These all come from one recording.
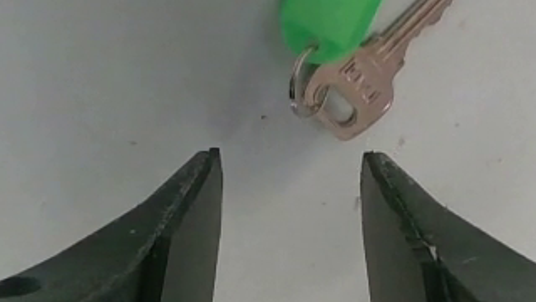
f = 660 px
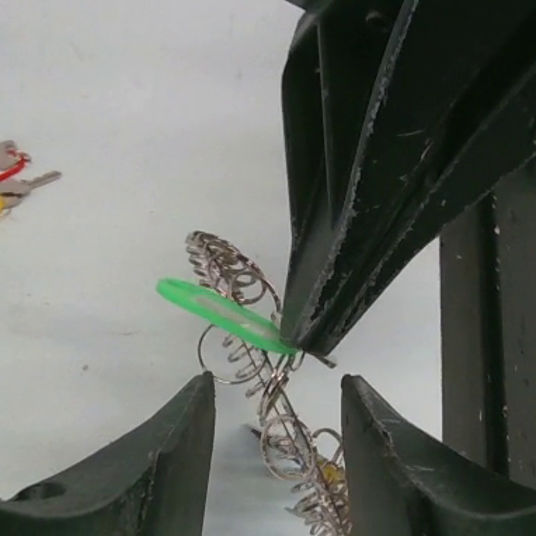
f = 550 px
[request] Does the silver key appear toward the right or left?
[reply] left
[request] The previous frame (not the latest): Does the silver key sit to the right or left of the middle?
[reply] right
